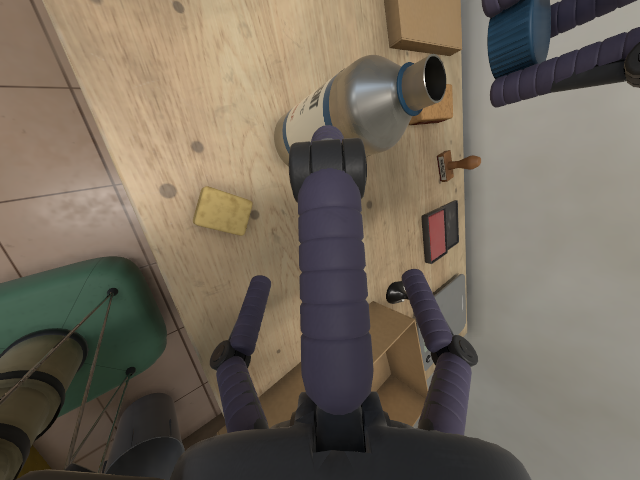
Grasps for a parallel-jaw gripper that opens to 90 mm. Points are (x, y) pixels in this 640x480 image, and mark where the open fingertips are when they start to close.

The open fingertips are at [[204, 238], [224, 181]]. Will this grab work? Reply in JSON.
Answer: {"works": true}

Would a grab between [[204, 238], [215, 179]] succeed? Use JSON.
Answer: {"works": true}

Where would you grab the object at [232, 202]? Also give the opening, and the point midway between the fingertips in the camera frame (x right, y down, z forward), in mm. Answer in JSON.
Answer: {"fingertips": [[214, 240], [229, 184]], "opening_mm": 62, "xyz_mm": [-106, -30, 241]}

